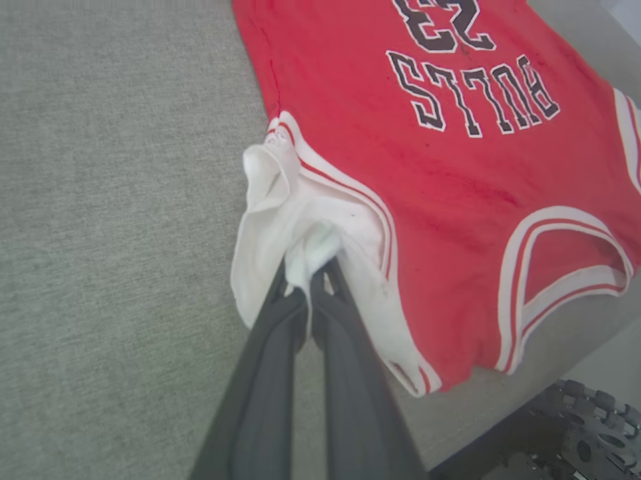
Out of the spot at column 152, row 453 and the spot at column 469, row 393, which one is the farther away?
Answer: The spot at column 469, row 393
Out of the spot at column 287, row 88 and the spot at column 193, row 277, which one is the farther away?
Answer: The spot at column 287, row 88
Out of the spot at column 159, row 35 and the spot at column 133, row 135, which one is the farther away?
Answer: The spot at column 159, row 35
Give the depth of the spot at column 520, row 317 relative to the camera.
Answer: 19.2 cm
